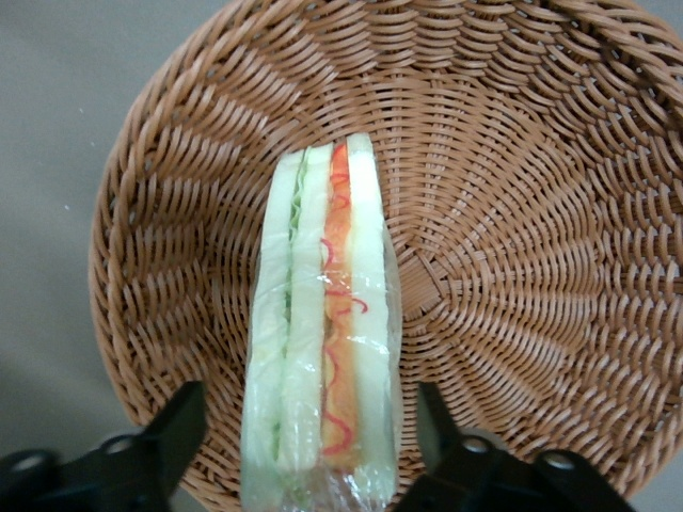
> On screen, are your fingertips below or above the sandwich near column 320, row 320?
Below
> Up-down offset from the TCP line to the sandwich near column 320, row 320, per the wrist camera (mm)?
Up by 35 millimeters
